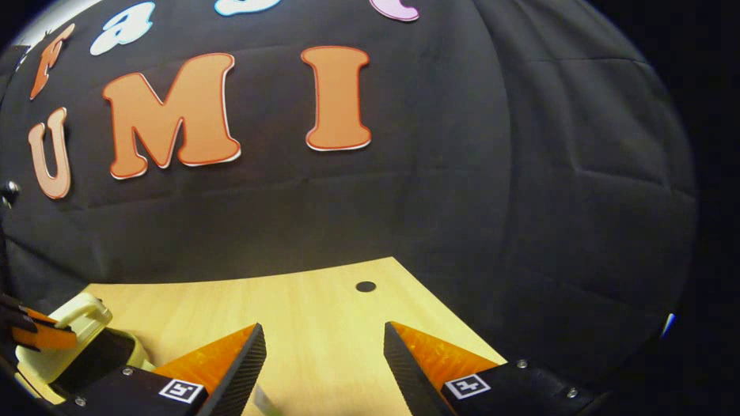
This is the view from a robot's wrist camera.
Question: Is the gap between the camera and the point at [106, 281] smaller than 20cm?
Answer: nope

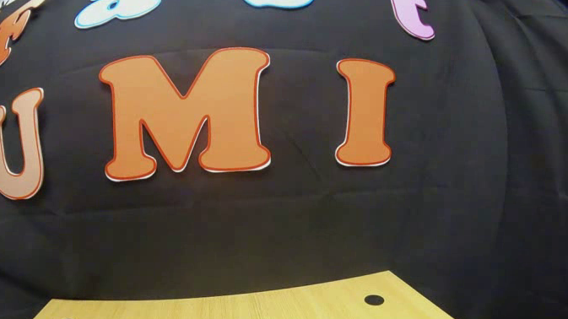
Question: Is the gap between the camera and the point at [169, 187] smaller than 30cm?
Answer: nope

